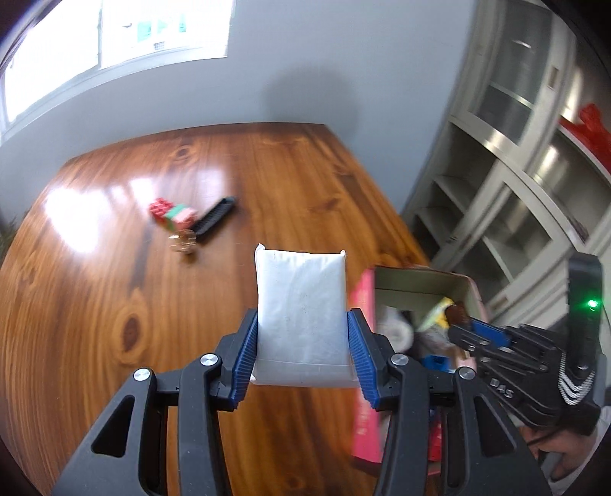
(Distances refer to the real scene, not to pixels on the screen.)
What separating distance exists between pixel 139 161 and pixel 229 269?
438 millimetres

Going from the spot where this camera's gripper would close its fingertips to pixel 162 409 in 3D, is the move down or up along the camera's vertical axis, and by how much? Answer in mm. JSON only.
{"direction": "down", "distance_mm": 22}

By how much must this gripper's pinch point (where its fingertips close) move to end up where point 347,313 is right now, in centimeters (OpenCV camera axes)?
(2.4, -0.4, -1.1)

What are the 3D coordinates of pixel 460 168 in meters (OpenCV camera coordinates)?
(0.899, -0.490, 1.046)

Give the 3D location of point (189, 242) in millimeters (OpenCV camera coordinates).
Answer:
(-159, -17, 305)

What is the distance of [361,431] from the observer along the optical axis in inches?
7.09

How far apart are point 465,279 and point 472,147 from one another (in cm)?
111.5

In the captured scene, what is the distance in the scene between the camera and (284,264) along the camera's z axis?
12.4cm

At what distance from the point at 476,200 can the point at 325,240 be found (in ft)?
2.697

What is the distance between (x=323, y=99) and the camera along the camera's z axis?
0.697 metres

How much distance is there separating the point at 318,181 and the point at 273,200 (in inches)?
4.59

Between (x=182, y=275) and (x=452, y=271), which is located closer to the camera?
(x=182, y=275)

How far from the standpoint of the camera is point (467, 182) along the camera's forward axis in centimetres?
110.6

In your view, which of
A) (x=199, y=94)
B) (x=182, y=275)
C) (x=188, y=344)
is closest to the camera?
(x=188, y=344)

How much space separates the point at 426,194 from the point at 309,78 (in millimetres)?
899

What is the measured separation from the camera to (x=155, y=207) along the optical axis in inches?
13.16

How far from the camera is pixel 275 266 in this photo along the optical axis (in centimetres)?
12.3

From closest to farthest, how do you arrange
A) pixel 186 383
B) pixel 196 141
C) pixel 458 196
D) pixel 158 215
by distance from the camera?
pixel 186 383 < pixel 158 215 < pixel 196 141 < pixel 458 196

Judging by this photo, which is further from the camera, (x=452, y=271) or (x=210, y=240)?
(x=452, y=271)

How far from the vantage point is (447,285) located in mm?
302

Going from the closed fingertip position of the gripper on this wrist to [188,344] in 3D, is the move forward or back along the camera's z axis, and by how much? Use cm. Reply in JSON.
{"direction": "forward", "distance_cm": 10.2}

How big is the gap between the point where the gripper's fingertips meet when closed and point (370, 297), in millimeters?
132

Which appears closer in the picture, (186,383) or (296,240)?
(186,383)

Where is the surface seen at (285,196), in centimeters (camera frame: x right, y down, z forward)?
(-3.0, -10.7, 41.9)

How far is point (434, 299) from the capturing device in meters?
0.315

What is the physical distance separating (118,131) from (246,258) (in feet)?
2.533

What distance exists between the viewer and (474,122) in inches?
26.25
